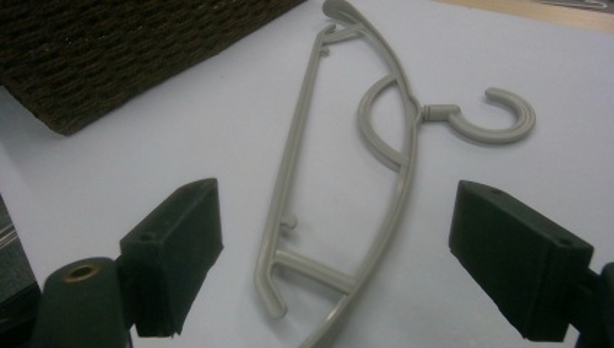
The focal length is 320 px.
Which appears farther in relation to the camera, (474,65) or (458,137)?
(474,65)

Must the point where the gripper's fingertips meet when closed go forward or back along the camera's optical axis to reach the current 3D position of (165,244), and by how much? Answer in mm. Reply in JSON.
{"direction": "back", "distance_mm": 46}

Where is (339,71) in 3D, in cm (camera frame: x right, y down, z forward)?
(3.4, -10.5, 32.5)

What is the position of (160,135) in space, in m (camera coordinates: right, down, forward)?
(-0.137, -0.036, 0.294)

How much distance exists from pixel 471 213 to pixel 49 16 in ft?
1.14

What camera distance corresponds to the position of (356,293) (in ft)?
0.58

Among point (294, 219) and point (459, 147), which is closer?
point (294, 219)

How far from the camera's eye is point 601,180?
203 mm

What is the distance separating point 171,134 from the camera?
0.965 feet

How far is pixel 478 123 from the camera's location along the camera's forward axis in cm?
25.1

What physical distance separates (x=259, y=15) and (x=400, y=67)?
211 mm

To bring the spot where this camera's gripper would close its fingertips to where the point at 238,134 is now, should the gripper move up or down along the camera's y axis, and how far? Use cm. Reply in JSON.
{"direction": "up", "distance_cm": 4.2}

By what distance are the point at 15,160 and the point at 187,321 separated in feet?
0.85

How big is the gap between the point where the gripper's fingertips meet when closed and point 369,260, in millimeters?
91

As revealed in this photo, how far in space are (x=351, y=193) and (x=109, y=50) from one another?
0.897ft

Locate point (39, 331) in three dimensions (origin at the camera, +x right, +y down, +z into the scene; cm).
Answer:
(-4.1, 2.4, 4.8)

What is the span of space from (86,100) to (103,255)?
0.18 meters

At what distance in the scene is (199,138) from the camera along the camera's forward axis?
0.28 meters

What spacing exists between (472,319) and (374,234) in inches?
2.70

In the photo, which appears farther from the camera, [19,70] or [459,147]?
[19,70]

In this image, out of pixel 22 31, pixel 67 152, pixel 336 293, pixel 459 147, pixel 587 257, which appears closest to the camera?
pixel 587 257

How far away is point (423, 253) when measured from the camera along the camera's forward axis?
0.616 feet

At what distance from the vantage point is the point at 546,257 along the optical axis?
67mm

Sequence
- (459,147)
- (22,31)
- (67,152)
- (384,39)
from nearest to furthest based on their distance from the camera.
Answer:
(459,147) < (22,31) < (67,152) < (384,39)

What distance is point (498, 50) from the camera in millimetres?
313

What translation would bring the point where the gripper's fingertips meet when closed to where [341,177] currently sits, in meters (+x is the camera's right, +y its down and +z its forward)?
(0.017, -0.004, 0.121)

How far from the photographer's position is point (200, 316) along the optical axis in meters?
0.18
